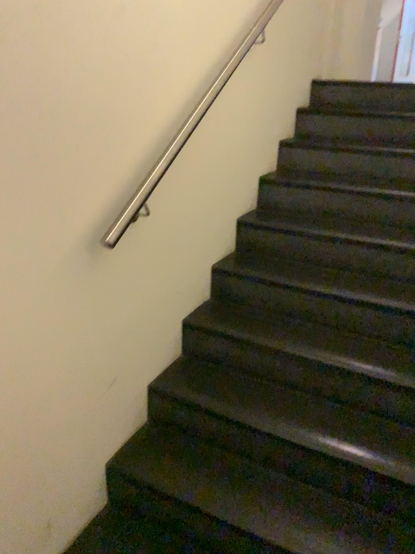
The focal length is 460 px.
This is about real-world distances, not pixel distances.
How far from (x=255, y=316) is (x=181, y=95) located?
0.96 meters

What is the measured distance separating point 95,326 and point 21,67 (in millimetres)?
746

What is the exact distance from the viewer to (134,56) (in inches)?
51.7

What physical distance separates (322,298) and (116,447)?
102 cm

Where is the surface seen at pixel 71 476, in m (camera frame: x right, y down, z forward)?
(-0.43, 0.66, 1.47)

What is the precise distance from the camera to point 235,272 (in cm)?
212

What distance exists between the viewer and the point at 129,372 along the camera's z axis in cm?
166

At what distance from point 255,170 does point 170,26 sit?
1015mm

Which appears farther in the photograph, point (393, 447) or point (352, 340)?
point (352, 340)

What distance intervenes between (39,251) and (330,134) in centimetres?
200

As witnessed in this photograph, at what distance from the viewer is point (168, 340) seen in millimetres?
1887

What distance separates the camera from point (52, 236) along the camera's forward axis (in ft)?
3.87

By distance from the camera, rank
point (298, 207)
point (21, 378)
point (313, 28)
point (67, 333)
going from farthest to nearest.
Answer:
point (313, 28), point (298, 207), point (67, 333), point (21, 378)

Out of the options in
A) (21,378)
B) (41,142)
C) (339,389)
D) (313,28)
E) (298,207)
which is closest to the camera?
(41,142)

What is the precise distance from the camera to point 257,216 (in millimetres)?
2365

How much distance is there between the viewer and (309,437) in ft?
5.11

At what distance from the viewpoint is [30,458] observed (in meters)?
1.27

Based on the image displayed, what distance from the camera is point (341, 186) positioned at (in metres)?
2.35

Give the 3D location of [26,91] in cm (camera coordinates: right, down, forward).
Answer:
(-40, -40, 102)

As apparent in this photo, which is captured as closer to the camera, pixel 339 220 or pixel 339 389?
pixel 339 389

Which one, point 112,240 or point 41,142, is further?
point 112,240

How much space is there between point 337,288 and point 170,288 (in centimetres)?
71

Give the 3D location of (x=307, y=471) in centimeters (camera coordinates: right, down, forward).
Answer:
(34, 69, 158)
